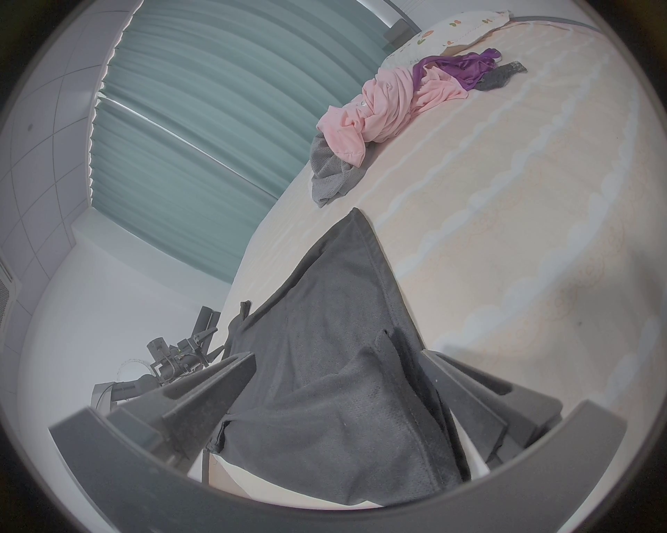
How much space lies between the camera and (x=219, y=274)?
2394 mm

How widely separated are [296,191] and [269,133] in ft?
2.788

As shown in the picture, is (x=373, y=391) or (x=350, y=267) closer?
(x=373, y=391)

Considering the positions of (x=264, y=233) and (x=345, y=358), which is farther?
(x=264, y=233)

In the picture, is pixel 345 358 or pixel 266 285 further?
pixel 266 285

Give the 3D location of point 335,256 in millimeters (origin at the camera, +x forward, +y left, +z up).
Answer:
(236, -3, 14)

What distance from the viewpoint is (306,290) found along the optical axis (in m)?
0.257

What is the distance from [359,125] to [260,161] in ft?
4.662

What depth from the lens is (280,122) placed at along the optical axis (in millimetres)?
1111

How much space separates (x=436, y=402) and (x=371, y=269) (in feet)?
0.410

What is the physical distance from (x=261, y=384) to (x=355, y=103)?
51.0 centimetres

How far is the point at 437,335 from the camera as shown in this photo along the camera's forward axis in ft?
0.343

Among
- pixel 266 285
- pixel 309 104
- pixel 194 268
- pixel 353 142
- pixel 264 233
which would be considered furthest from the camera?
pixel 194 268

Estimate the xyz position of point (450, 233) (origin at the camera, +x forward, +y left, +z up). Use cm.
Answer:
(12.9, -9.5, 2.7)

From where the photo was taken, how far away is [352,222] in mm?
235

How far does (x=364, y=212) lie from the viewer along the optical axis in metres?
0.243

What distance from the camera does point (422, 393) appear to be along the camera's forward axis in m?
0.091

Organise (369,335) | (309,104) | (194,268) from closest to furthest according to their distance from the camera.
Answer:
1. (369,335)
2. (309,104)
3. (194,268)

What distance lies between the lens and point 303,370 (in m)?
0.182

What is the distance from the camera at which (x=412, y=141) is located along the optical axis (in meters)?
0.232

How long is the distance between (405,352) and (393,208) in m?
0.156

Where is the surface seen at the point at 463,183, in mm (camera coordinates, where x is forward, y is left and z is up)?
(134, -120, 76)

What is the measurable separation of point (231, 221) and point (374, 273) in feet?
6.630
